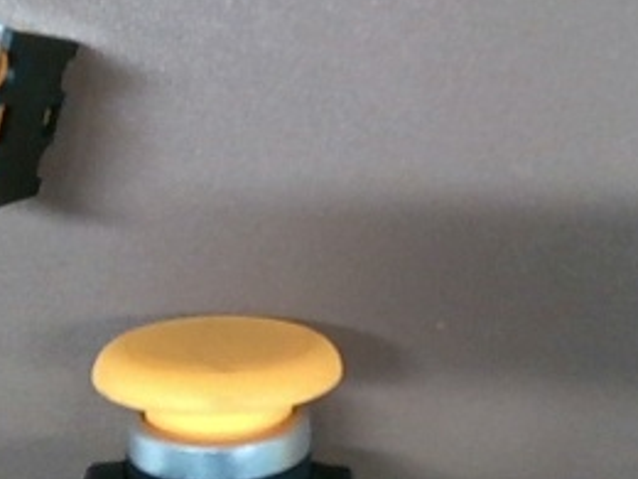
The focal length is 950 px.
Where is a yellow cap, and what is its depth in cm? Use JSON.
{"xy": [214, 379], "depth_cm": 14.5}
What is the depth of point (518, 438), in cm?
16.8
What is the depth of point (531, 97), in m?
0.16
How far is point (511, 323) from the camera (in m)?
0.17
